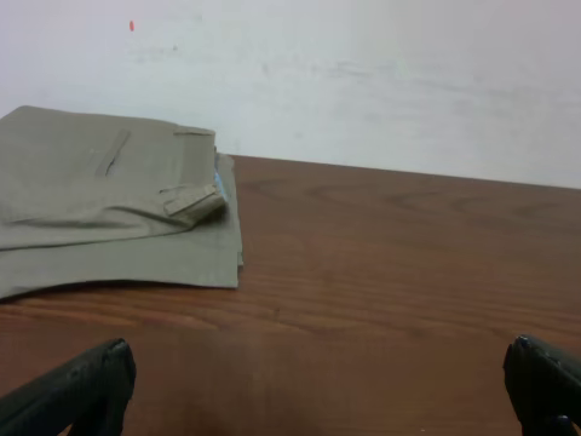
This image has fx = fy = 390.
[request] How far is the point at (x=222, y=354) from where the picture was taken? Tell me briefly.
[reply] Roughly 30.0 centimeters from the viewpoint.
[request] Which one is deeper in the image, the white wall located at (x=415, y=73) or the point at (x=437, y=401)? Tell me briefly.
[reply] Farther: the white wall located at (x=415, y=73)
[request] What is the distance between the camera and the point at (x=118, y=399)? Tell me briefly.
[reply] That's 9.1 centimeters.
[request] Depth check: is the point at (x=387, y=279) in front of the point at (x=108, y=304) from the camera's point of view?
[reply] Nope.
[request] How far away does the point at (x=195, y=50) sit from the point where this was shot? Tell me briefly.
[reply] Looks like 53.8 centimeters.
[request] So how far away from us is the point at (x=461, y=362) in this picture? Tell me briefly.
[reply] About 30.8 centimeters.
